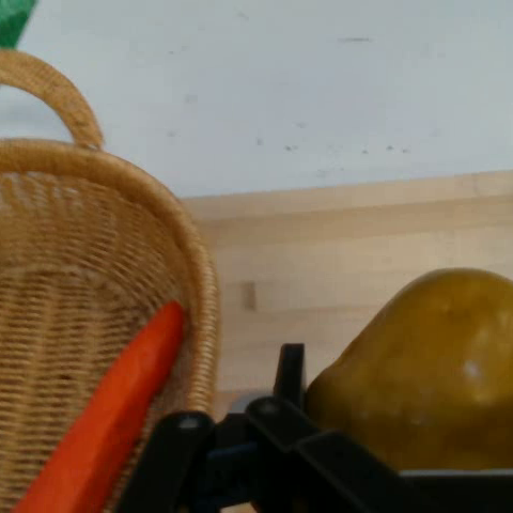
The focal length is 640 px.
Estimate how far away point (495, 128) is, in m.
0.464
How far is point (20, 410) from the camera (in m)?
0.357
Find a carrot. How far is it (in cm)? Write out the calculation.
Pixel: (103, 426)
Edge pixels: (89, 403), (139, 437)
Size in pixels = √((139 − 89)² + (437 − 403)²) = 60 px
Real size ≈ 3.1 cm
Depth = focal length × real size ÷ size in pixels = 640 × 3.1 ÷ 60 = 33.1 cm
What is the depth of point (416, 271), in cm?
39.0
